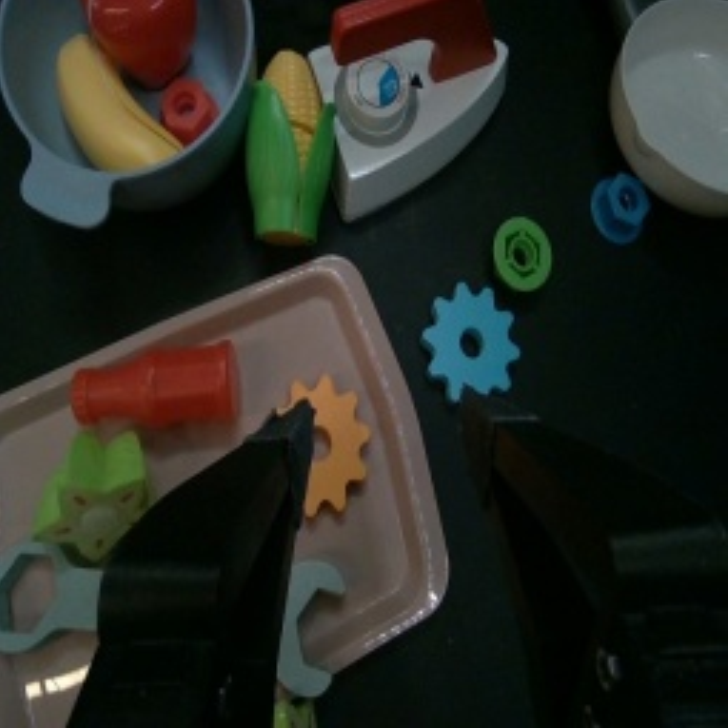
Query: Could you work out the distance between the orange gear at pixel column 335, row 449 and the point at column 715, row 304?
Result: Approximately 9.4 inches.
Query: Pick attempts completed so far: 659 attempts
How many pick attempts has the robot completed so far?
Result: The robot has completed 659 pick attempts so far.
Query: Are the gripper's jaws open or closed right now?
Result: The jaws are open.
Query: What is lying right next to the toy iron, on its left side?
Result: A toy corn cob with green husks is next to the iron.
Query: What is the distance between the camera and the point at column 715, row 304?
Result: Approximately 10.6 inches.
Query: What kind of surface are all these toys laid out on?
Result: They are laid out on a dark, nearly black surface.
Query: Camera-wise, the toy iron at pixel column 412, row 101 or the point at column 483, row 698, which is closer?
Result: The point at column 483, row 698.
